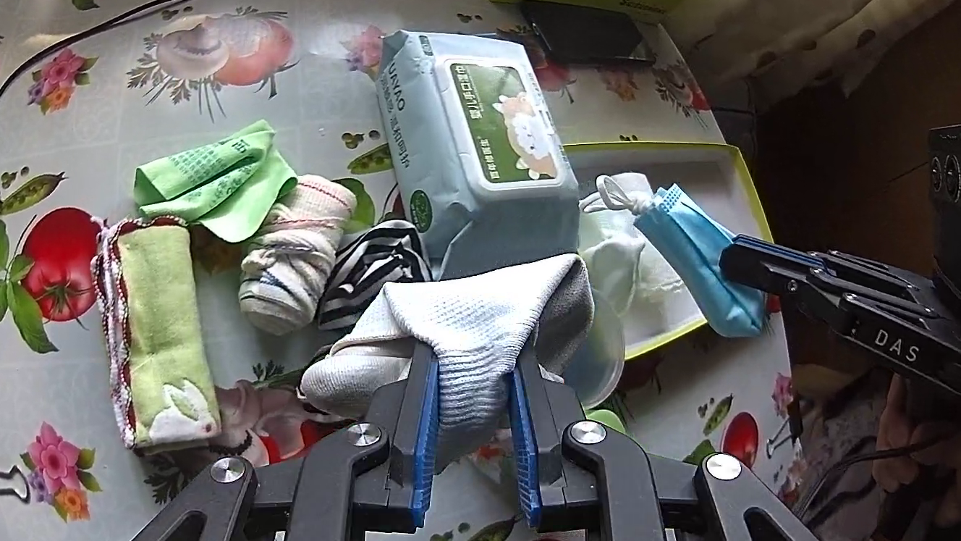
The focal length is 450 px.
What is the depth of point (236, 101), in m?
0.252
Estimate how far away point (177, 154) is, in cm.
21.1
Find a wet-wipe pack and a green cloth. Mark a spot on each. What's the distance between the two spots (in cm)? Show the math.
Wet-wipe pack: pixel (485, 178), depth: about 22.8 cm
Green cloth: pixel (224, 185), depth: about 21.7 cm
Gap in the image plane: about 14.3 cm
Depth gap = 22.8 - 21.7 = 1.1 cm
Straight-line distance = sqrt(gap in the image plane^2 + depth gap^2) = sqrt(14.3^2 + 1.1^2) = 14.3 cm
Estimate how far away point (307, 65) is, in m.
0.282
